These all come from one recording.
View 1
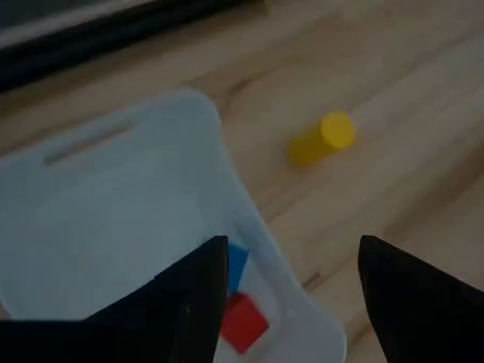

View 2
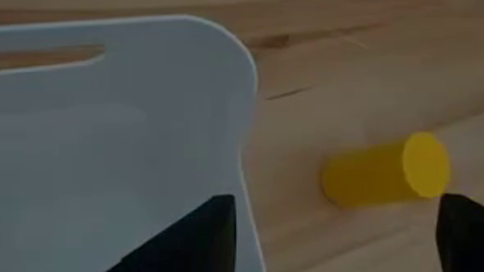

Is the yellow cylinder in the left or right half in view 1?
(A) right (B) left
A
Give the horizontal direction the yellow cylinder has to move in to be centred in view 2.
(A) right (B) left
B
